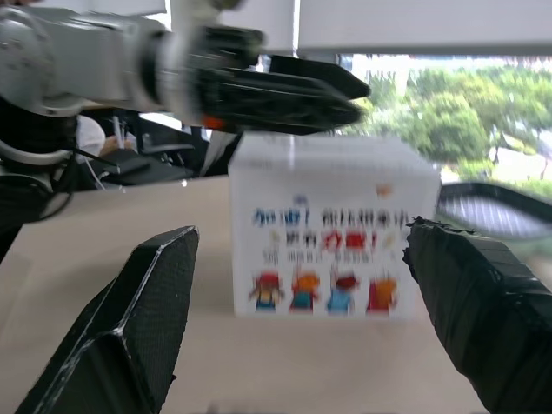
### Can the camera see the box right now?
yep

